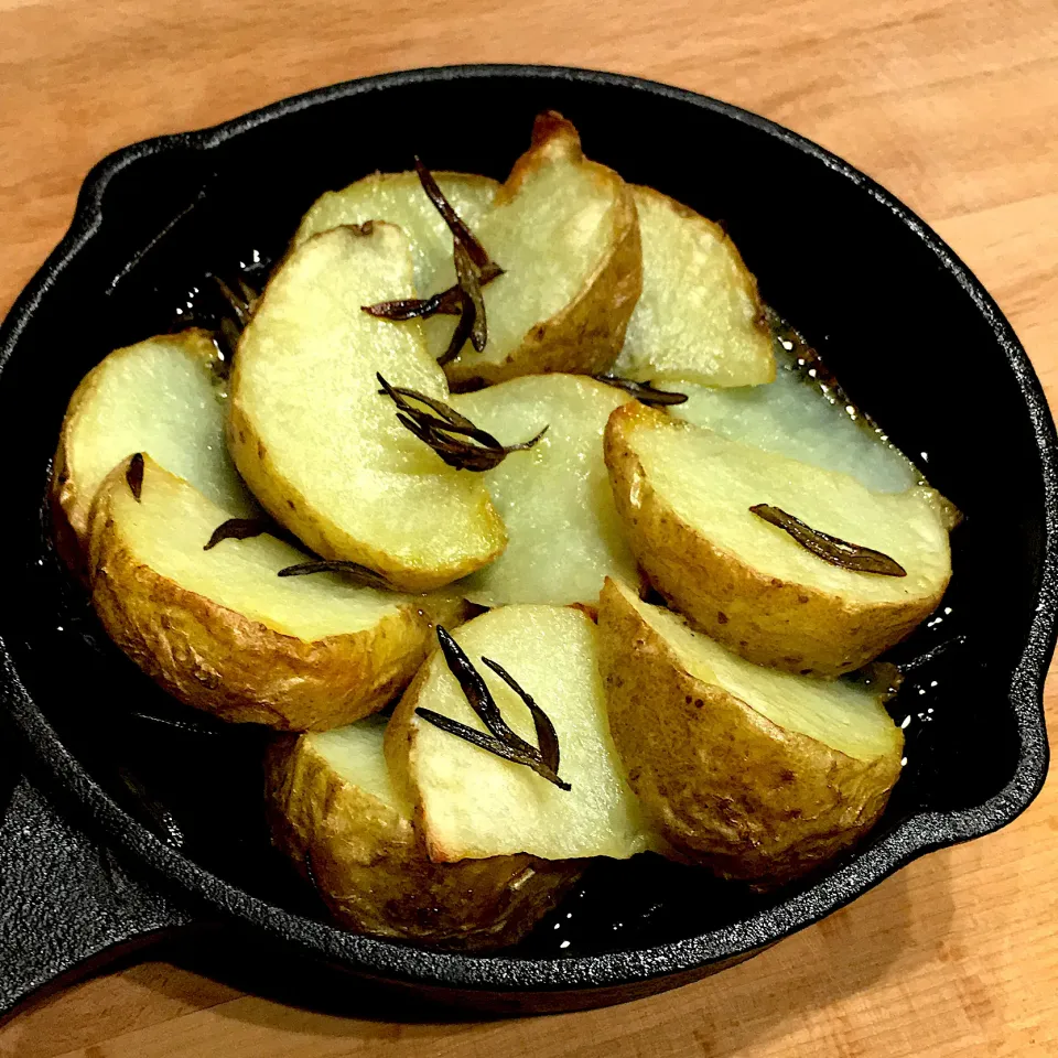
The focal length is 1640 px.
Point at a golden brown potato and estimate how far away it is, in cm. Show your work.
Location: (246, 613)
Opposite edges: (90, 543), (405, 682)
Size in pixels = sqrt((405 - 90)**2 + (682 - 543)**2) = 344 px
Physical size ~ 5.2 cm
Depth = focal length * physical size / size in pixels = 1640 * 5.2 / 344 = 24.8 cm
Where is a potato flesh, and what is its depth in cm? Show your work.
Location: (352, 416)
Opposite edges: (299, 250), (434, 581)
Size in pixels = sqrt((434 - 299)**2 + (581 - 250)**2) = 357 px
Physical size ~ 5.9 cm
Depth = focal length * physical size / size in pixels = 1640 * 5.9 / 357 = 27.1 cm
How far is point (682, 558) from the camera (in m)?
0.260
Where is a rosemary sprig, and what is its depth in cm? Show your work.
Location: (465, 280)
Opposite edges: (417, 157), (452, 359)
Size in pixels = sqrt((452 - 417)**2 + (359 - 157)**2) = 205 px
Physical size ~ 3.6 cm
Depth = focal length * physical size / size in pixels = 1640 * 3.6 / 205 = 28.8 cm
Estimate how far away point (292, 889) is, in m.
0.268
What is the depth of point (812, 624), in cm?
26.0
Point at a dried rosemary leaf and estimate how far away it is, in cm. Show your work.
Location: (450, 431)
Opposite edges: (375, 376), (505, 457)
Size in pixels = sqrt((505 - 375)**2 + (457 - 376)**2) = 153 px
Physical size ~ 2.5 cm
Depth = focal length * physical size / size in pixels = 1640 * 2.5 / 153 = 26.8 cm
